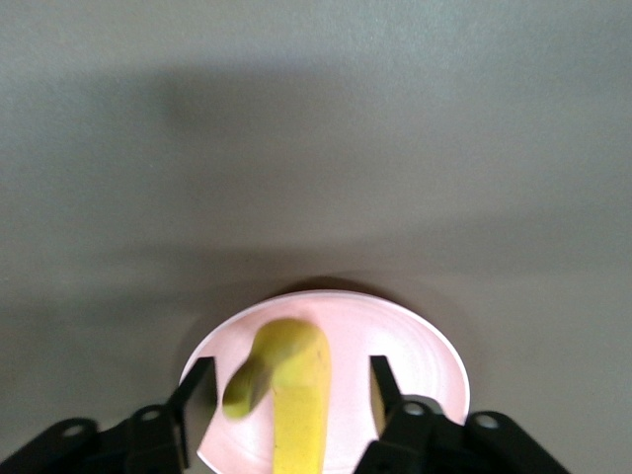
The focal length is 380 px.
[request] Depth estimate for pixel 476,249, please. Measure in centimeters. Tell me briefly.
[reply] Estimated at 23.4cm.
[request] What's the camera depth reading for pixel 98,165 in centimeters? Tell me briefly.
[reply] Looks like 21.2cm.
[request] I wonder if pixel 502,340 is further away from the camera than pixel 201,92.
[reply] Yes.
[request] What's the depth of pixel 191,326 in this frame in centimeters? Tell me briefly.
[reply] Looks like 25.4cm.
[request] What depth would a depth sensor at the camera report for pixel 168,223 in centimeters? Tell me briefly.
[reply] Roughly 22.5cm.
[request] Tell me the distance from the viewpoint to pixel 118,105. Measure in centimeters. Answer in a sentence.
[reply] That's 19.9cm.
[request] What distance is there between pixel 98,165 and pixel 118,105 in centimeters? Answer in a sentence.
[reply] I'd say 3.6cm.
